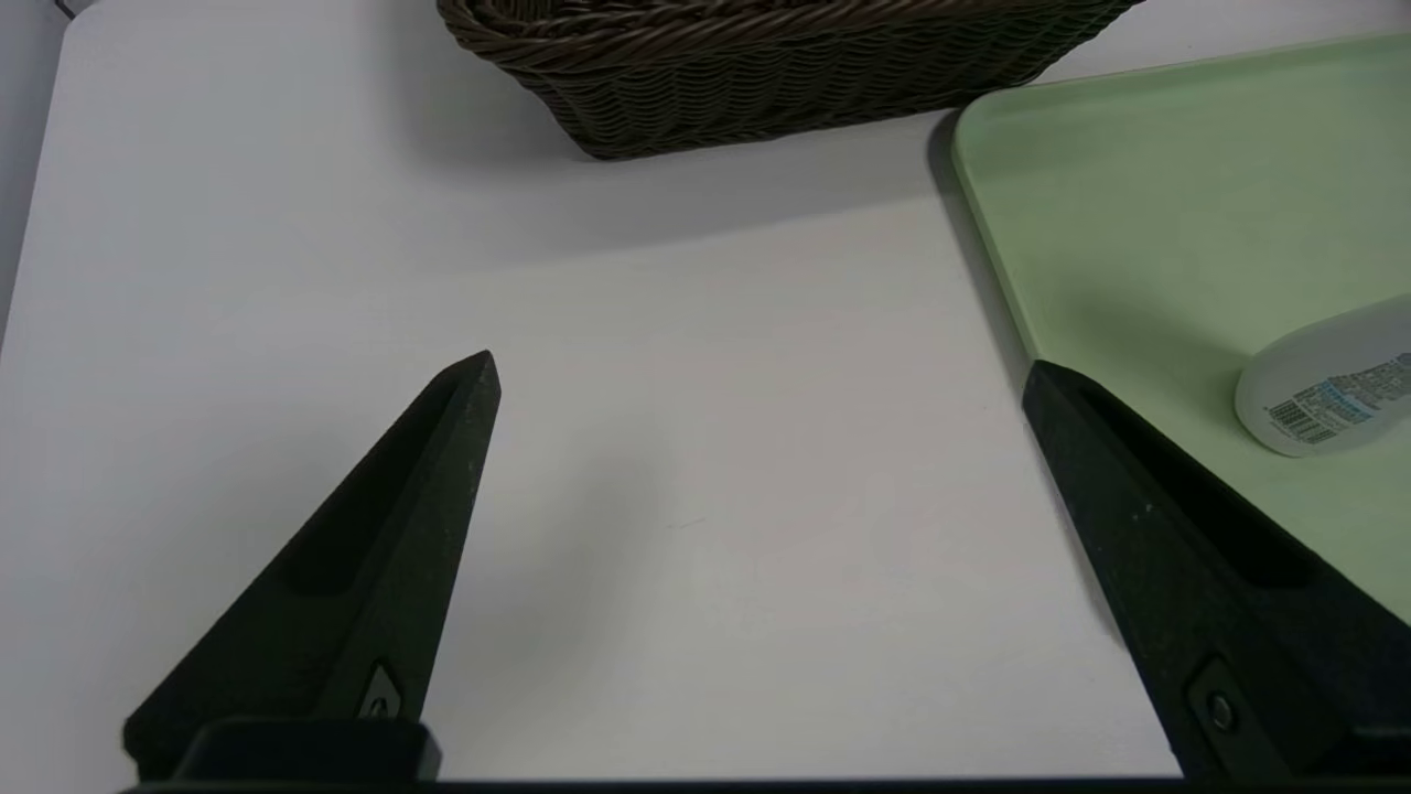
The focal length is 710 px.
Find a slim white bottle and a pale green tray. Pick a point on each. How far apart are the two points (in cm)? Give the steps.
Slim white bottle: pixel (1325, 382), depth ≈ 24.5 cm
Pale green tray: pixel (1187, 191), depth ≈ 32.8 cm
Gap in the image plane ≈ 9.2 cm
Depth gap = 32.8 - 24.5 = 8.3 cm
Total distance = sqrt(gap in the image plane^2 + depth gap^2) = sqrt(9.2^2 + 8.3^2) = 12.4 cm
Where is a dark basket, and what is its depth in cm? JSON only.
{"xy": [879, 73], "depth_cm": 30.4}
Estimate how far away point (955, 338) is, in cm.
30.3
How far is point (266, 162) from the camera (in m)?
0.342
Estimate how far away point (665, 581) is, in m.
0.266
